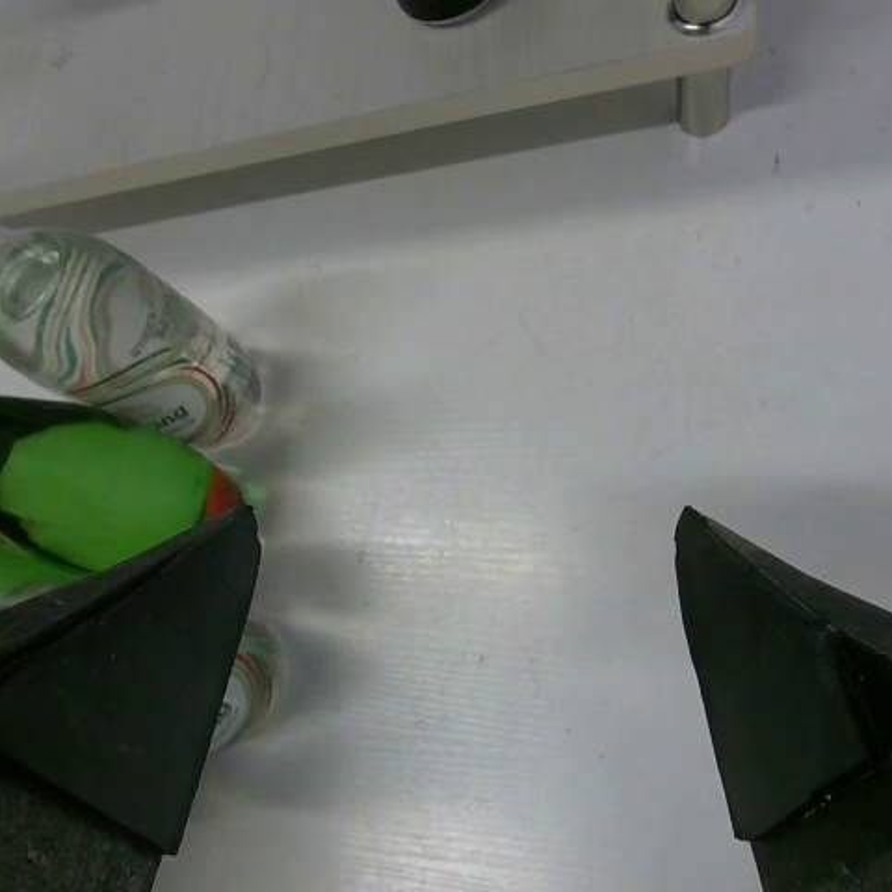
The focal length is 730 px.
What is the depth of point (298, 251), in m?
0.408
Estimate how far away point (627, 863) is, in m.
0.273
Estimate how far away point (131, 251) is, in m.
0.444
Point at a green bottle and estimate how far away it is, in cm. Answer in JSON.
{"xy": [71, 484], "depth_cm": 25.8}
